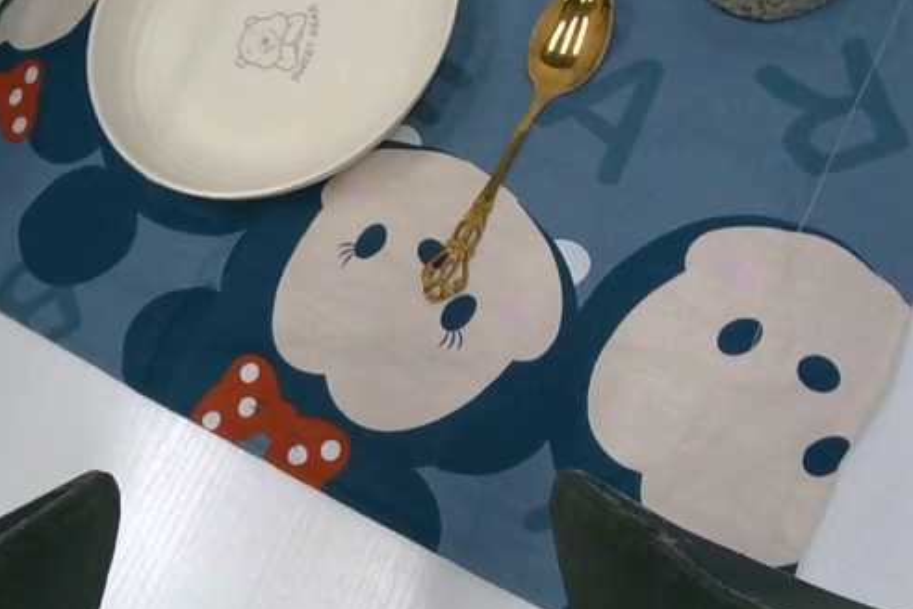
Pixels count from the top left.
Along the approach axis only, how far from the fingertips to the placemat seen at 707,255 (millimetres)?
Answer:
160 millimetres.
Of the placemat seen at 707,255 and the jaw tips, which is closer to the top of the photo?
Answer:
The placemat seen at 707,255.
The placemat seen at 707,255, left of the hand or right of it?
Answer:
Right.
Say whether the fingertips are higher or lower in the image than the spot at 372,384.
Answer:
Lower.
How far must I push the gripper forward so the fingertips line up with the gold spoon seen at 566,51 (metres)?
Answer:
0.248 metres.
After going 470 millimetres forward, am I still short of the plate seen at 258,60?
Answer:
No.
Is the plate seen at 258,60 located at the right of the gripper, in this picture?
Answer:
No.
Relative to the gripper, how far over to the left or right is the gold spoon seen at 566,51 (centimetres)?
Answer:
Right: 10.3 centimetres.
